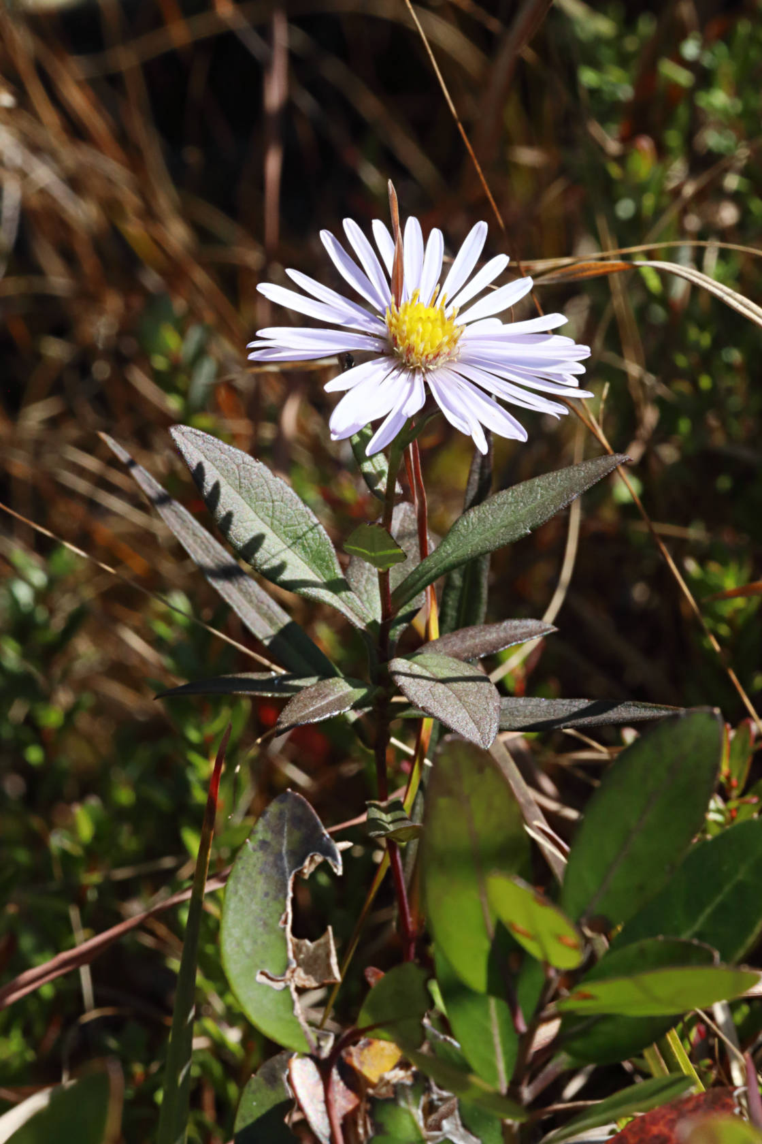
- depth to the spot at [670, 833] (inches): 5.8
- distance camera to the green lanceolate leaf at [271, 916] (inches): 6.4
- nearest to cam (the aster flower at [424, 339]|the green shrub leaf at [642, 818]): green shrub leaf
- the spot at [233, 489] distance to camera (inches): 6.9
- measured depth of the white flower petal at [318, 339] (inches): 6.9
